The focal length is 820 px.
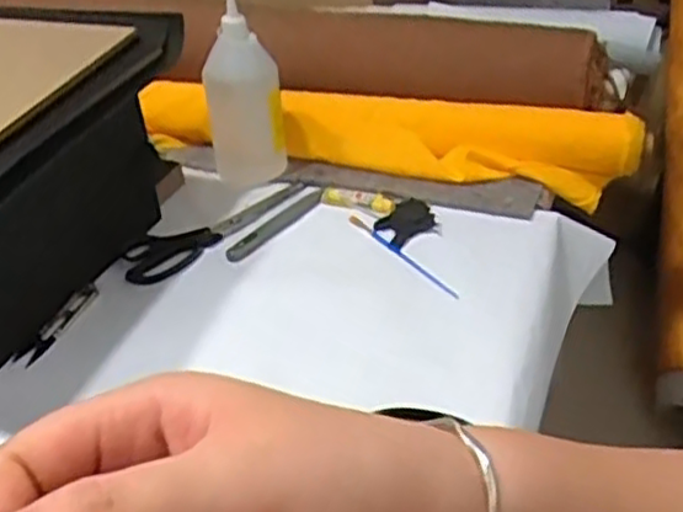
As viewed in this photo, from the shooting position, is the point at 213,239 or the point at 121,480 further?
the point at 213,239

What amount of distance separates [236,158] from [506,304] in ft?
1.15

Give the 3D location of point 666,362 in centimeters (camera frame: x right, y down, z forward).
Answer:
(59.2, 19.4, 147.0)

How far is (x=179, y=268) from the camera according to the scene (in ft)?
2.58

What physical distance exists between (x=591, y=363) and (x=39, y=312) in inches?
40.11

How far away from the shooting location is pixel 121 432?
228 mm

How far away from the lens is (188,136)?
38.57 inches

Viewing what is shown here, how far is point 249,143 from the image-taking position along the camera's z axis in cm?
89.7

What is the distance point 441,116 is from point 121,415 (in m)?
0.73

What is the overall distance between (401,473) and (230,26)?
69.2 centimetres

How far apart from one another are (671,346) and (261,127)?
948mm

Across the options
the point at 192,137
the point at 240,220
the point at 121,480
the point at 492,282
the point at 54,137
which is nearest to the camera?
the point at 121,480

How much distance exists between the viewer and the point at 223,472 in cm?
20.5

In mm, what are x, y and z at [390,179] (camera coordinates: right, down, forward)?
(54, -84, 893)

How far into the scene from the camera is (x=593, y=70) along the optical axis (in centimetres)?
88.6

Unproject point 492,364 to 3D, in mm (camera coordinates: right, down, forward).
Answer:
(129, 93, 694)

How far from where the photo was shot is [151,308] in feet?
2.46

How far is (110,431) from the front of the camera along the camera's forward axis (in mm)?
227

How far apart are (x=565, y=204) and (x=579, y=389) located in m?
0.69

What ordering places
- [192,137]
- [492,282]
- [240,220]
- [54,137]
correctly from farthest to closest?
[192,137] → [240,220] → [492,282] → [54,137]

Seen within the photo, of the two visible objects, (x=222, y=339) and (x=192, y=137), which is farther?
(x=192, y=137)

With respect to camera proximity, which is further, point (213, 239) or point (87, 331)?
point (213, 239)

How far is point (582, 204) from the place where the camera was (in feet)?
2.86
